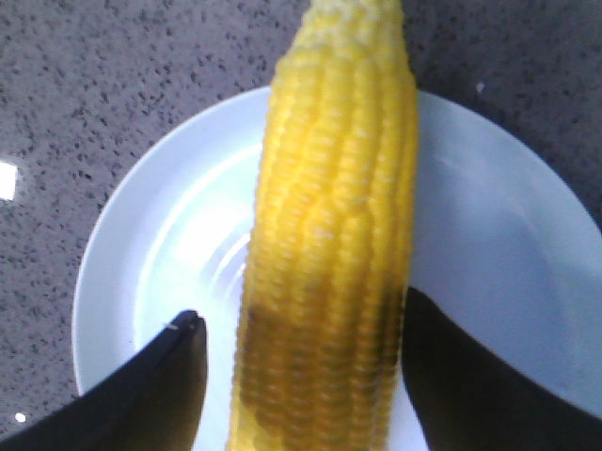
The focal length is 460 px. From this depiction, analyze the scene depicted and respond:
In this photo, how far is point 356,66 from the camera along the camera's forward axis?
0.352ft

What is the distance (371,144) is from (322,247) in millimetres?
26

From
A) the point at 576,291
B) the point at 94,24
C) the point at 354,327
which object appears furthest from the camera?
the point at 94,24

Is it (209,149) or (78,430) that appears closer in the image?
(78,430)

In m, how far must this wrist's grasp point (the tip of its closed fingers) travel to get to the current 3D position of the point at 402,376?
0.026

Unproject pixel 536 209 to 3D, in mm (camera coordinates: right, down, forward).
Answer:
(71, -1, 138)

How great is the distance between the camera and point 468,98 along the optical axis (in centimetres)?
15.2

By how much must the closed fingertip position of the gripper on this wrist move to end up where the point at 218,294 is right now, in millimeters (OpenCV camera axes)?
(-33, -2, 59)

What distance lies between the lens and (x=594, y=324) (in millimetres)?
139

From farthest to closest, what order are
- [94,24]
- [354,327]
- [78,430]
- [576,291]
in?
[94,24]
[576,291]
[354,327]
[78,430]

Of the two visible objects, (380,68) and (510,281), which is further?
(510,281)

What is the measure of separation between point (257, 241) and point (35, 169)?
0.406 ft

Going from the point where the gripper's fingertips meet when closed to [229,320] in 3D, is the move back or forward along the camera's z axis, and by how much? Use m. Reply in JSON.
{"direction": "forward", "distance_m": 0.059}

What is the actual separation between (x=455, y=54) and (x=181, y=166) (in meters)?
0.099

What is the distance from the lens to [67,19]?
17.9 cm

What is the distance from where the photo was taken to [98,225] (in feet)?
0.529

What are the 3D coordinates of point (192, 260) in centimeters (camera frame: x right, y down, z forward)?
(-4.0, 1.7, 17.5)

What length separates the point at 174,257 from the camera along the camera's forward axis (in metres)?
0.176

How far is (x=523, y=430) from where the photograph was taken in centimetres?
6.4

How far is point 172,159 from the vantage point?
6.23 inches

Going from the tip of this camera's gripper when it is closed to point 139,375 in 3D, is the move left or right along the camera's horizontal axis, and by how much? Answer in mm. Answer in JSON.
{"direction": "left", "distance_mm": 31}

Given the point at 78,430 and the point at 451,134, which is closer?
the point at 78,430

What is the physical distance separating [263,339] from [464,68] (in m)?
0.108

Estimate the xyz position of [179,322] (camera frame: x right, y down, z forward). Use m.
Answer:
(-0.027, 0.024, 0.104)

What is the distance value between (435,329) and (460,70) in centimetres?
9.3

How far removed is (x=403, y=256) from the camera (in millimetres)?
112
